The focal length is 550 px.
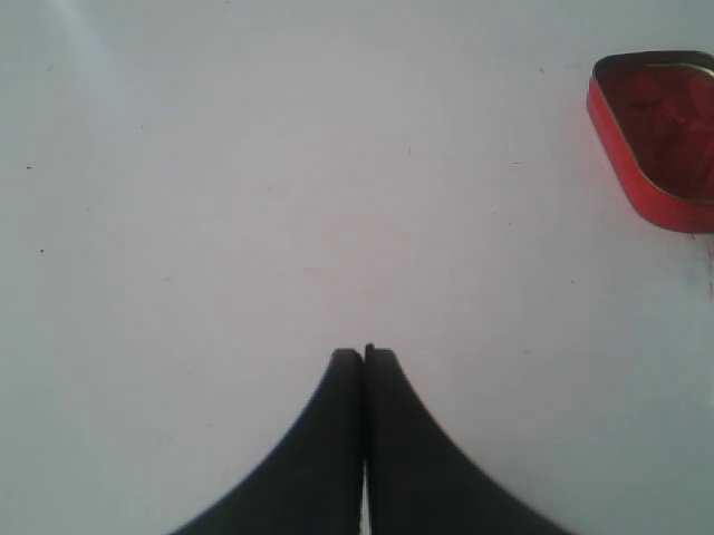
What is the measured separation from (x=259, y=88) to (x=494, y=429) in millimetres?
313

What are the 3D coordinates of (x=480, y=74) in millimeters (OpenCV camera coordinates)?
(98, -131, 429)

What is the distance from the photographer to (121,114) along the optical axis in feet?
1.374

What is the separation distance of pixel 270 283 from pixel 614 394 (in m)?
0.175

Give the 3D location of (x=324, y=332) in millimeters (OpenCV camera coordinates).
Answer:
(-15, 45, 274)

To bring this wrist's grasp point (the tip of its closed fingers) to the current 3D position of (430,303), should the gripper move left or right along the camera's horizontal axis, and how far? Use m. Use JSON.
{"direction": "right", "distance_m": 0.037}

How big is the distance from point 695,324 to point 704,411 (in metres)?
0.047

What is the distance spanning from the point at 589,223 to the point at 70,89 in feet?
1.314

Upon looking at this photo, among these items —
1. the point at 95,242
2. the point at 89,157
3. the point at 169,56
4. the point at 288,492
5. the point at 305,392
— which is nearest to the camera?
the point at 288,492

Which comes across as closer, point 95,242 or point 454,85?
point 95,242

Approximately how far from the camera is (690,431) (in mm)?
235

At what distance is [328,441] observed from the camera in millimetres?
80

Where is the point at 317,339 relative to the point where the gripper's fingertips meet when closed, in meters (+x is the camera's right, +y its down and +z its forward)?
(-0.020, 0.016, 0.151)

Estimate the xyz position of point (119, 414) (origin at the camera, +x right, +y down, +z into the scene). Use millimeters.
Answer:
(-106, 77, 250)

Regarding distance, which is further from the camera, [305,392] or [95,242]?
[95,242]

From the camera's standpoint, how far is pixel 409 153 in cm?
37.1

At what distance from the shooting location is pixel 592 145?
1.199 feet

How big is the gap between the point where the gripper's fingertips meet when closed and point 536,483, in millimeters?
142

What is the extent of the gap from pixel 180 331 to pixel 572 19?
41.0 centimetres

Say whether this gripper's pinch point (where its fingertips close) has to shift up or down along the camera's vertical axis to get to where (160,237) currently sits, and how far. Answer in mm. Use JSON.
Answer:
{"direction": "up", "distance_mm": 35}

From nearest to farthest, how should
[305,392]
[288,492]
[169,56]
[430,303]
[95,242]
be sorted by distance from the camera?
[288,492] → [305,392] → [430,303] → [95,242] → [169,56]

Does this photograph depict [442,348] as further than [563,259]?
No

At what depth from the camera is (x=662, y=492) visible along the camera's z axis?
0.724 feet

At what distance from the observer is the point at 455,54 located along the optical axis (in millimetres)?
450

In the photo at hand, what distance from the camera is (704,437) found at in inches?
9.17

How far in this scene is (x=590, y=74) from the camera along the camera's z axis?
42.2 centimetres

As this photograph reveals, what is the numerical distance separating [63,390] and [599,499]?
0.785 ft
